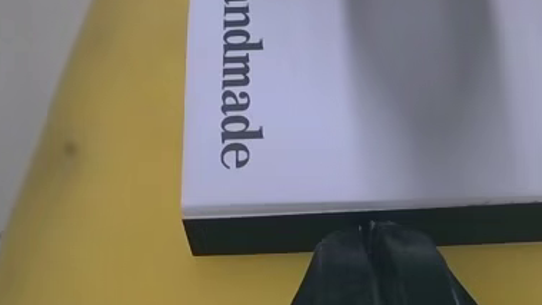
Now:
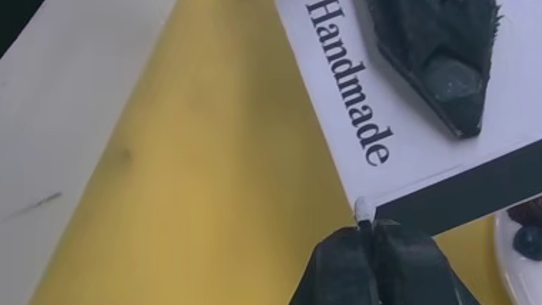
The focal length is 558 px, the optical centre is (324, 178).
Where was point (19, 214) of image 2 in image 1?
out of view
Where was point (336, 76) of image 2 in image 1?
moved
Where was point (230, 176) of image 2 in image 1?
hidden
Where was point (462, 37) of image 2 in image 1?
moved
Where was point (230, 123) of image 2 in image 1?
hidden
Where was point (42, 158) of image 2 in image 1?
out of view
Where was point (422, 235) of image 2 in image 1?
on the gripper
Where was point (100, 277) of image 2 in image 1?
out of view
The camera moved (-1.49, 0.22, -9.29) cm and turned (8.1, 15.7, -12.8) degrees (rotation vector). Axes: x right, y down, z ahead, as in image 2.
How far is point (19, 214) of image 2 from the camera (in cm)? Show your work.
In image 1: out of view, so can't triangulate
Depth ≈ 18.1 cm
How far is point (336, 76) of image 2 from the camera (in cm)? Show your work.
In image 1: it moved, so can't triangulate
Depth ≈ 13.7 cm
